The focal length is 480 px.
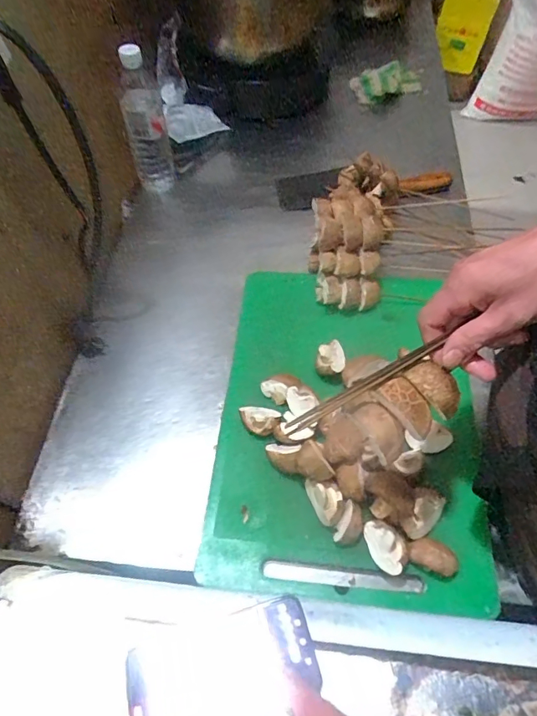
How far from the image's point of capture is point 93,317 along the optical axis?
0.73m

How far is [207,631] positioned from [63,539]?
238mm

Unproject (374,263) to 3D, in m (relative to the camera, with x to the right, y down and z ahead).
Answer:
(0.151, -0.135, 0.680)

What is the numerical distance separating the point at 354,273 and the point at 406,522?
34.1 centimetres

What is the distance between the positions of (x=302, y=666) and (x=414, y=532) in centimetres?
19.1

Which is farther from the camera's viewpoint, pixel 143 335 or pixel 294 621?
pixel 143 335

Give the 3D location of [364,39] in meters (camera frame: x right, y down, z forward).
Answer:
(0.237, -0.786, 1.176)

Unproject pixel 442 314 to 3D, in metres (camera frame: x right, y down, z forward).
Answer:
(0.144, -0.036, 0.394)

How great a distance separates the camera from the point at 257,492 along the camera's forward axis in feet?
1.89

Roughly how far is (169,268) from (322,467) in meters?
0.44

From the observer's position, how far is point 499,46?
1.97 meters

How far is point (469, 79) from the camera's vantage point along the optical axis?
6.846 feet

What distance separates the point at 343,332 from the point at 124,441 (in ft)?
1.14

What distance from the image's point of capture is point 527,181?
2160 millimetres

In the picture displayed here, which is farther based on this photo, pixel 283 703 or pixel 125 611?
pixel 125 611

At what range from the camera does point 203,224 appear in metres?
0.87

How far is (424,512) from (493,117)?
225.2 cm

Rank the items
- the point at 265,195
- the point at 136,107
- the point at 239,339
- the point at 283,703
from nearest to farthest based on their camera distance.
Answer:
the point at 283,703, the point at 239,339, the point at 136,107, the point at 265,195

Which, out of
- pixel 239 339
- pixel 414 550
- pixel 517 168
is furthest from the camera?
pixel 517 168

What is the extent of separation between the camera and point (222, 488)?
574 millimetres

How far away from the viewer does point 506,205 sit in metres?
2.15

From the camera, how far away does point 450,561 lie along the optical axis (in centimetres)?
50.2

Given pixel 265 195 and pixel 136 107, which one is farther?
pixel 265 195
